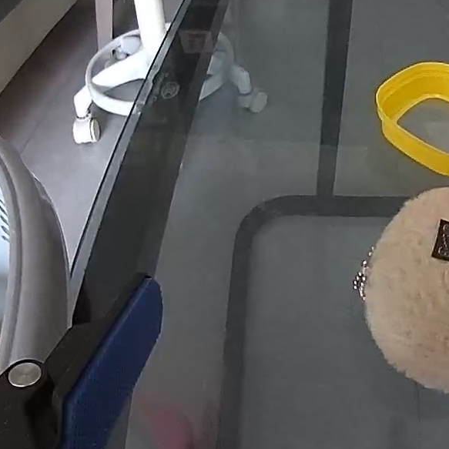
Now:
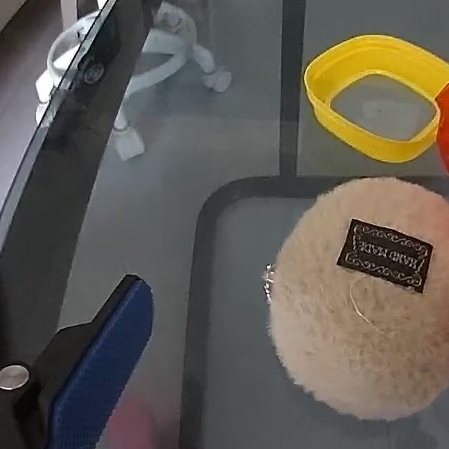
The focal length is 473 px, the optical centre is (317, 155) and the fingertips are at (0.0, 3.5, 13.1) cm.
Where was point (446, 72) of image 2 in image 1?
out of view
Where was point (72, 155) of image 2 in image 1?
[150, 166]
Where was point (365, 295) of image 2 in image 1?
out of view
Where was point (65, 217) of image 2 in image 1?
[146, 225]
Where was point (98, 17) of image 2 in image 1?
[156, 35]
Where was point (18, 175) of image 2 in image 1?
[103, 185]
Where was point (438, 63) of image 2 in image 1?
out of view
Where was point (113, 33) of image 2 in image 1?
[179, 52]
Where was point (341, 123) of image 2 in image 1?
[408, 139]
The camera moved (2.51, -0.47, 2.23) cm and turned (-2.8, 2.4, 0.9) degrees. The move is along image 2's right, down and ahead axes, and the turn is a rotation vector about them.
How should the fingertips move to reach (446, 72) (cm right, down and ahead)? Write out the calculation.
Match in image 1: out of view, so can't triangulate
Depth by eye ≈ 22.8 cm
Right of the camera ≈ 6.4 cm
Down from the camera ≈ -4.2 cm
From the fingertips = (right, down, depth) - fingertips = (6.4, -4.2, 22.8) - (0.0, 3.5, 13.1) = (6.4, -7.7, 9.7) cm
Between the fingers? no
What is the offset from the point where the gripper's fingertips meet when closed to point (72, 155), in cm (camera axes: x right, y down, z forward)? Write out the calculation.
Match in image 1: (150, 166)
Lens distortion: too large to triangulate
Depth by eye ≈ 20.4 cm
Right of the camera ≈ -11.7 cm
Down from the camera ≈ 0.0 cm
From the fingertips = (right, down, depth) - fingertips = (-11.7, 0.0, 20.4) - (0.0, 3.5, 13.1) = (-11.7, -3.5, 7.3) cm
Between the fingers? no
